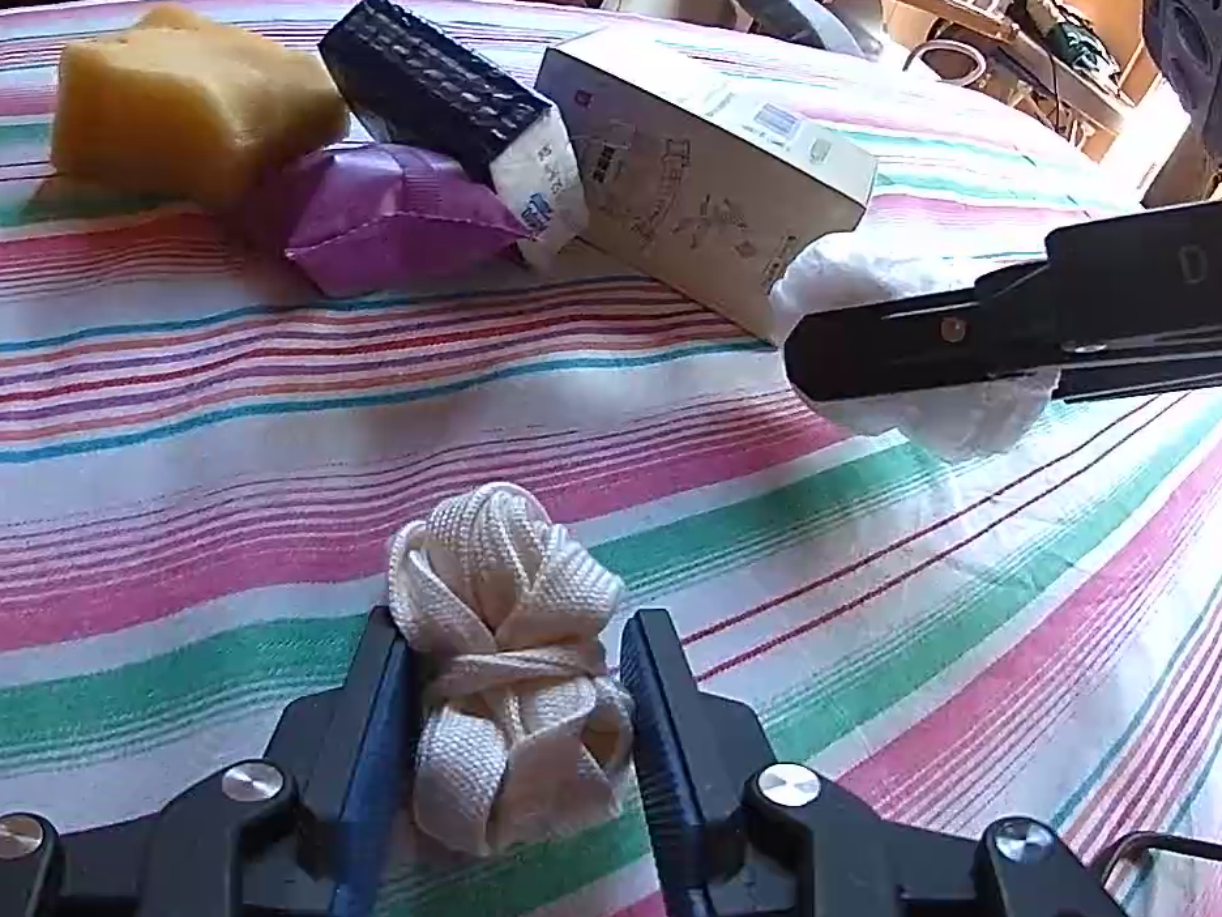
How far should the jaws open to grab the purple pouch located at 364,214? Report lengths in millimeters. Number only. 31
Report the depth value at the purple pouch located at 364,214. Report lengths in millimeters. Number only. 154
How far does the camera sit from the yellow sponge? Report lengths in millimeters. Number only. 172
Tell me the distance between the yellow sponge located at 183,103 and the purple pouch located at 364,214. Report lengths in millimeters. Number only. 64
